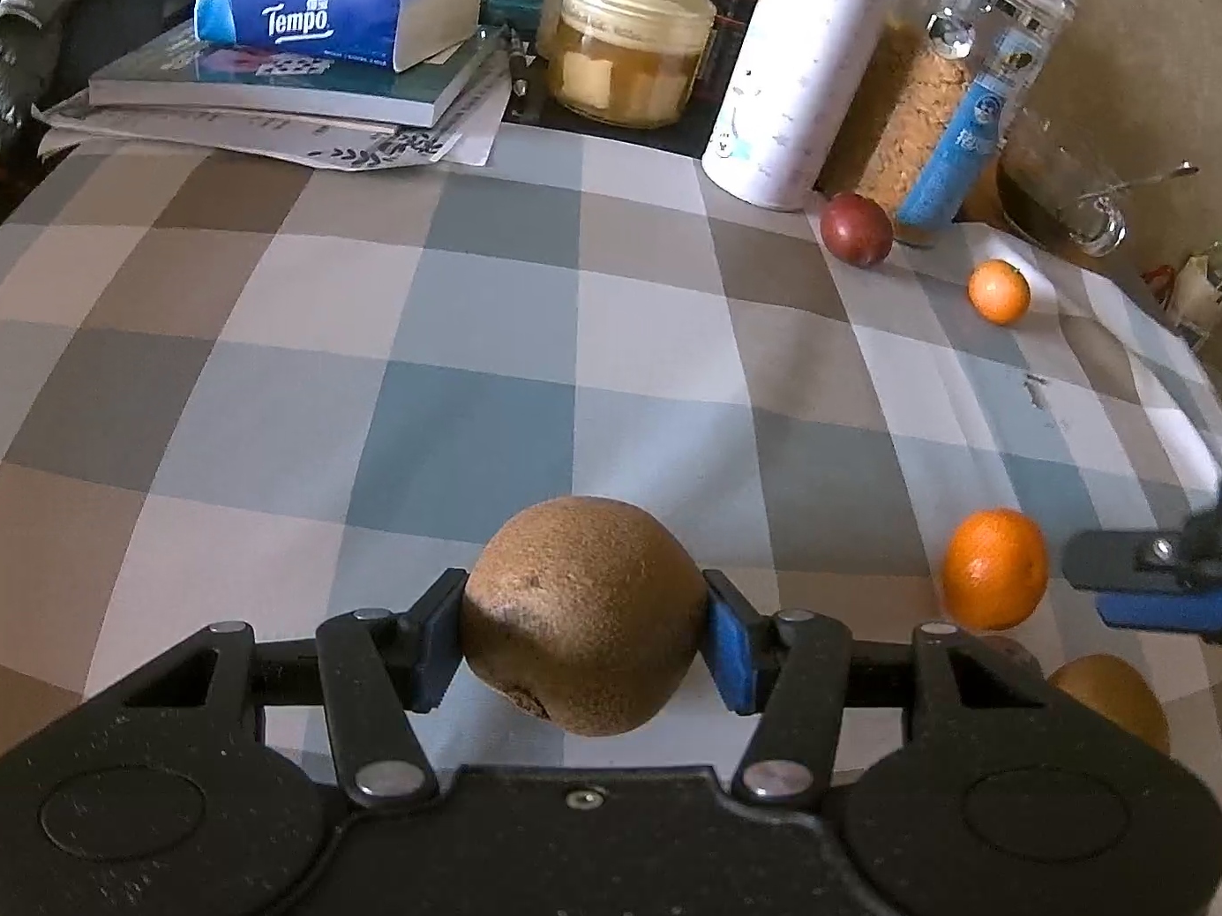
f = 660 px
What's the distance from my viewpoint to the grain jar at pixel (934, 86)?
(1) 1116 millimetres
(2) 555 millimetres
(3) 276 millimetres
(3)
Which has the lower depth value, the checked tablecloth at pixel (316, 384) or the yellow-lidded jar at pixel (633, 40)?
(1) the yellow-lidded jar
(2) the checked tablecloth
(2)
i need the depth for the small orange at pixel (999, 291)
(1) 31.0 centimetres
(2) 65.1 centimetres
(1)
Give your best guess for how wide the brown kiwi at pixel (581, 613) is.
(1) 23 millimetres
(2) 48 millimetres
(2)
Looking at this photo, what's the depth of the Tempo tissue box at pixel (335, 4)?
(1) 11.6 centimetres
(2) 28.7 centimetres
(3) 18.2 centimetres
(2)
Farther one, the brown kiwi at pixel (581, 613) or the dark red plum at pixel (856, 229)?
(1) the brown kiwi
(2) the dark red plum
(2)
